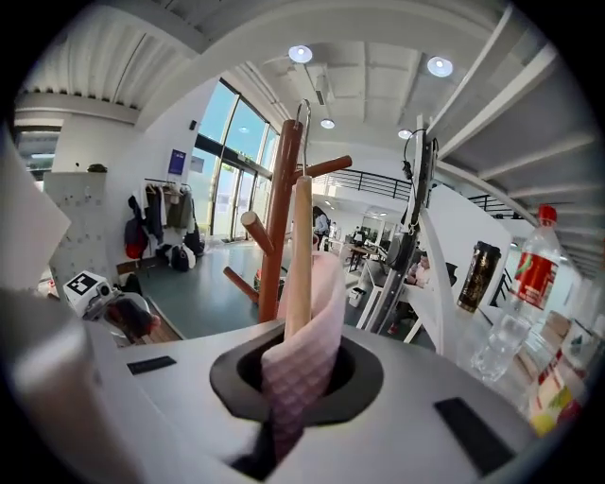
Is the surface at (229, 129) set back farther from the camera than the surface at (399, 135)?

nope

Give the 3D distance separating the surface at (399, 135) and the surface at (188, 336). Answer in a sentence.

Measured in 3D, the distance from the surface at (399, 135) to the surface at (188, 336) is 23.3 feet.

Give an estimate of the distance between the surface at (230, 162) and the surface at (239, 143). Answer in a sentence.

Measured in 3D, the distance from the surface at (230, 162) to the surface at (239, 143) is 2.4 feet.

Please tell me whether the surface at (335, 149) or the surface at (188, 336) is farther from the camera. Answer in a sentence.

Between the surface at (188, 336) and the surface at (335, 149), the one that lies farther from the camera is the surface at (335, 149).

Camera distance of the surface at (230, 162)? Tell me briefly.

The surface at (230, 162) is at a depth of 11.2 feet.

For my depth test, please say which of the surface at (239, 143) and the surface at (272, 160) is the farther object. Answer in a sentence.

Comparing the surface at (272, 160) and the surface at (239, 143), the more distant object is the surface at (272, 160).

